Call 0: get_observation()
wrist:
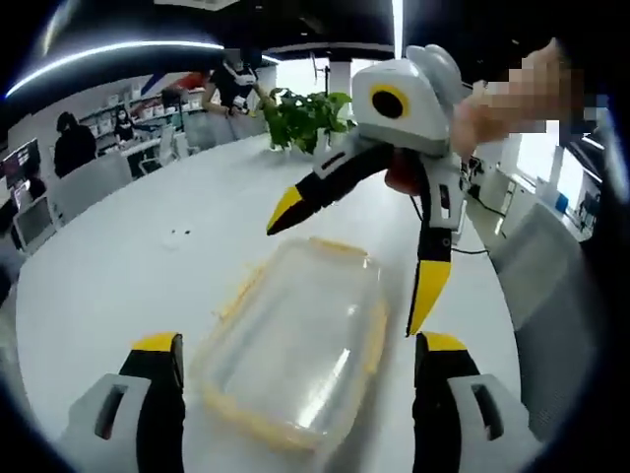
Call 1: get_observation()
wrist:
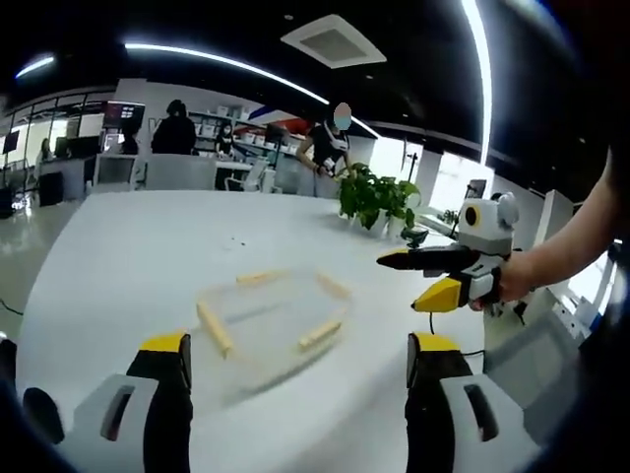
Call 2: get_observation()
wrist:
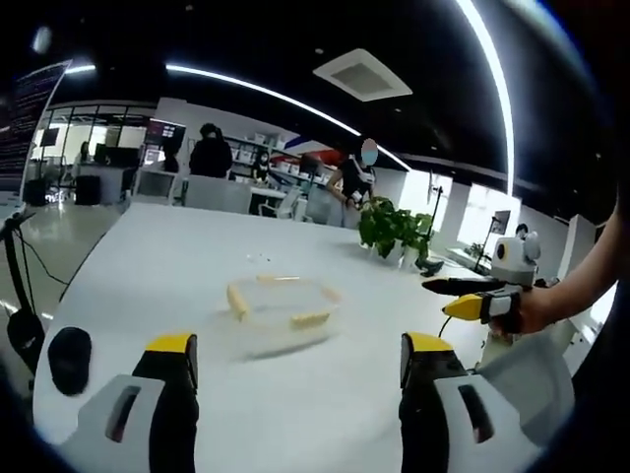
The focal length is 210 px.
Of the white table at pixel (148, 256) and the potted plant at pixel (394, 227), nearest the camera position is the white table.
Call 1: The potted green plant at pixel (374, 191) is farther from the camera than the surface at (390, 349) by 0.49 m.
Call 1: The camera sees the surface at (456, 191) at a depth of 4.45 m.
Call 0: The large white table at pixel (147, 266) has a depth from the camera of 0.26 m.
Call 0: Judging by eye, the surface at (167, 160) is 2.17 m from the camera.
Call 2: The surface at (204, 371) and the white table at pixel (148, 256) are 0.35 m apart.
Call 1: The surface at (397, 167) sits 5.14 m from the camera.
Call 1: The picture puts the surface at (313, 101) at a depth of 4.67 m.
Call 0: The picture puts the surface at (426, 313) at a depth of 0.11 m.
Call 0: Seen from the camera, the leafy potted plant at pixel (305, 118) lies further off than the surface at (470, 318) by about 0.40 m.
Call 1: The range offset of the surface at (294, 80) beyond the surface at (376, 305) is 2.90 m.
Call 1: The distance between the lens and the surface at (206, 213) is 0.63 m.
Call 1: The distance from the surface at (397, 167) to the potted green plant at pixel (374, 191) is 5.19 m.
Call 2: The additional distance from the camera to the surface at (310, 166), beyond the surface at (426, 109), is 1.99 m.
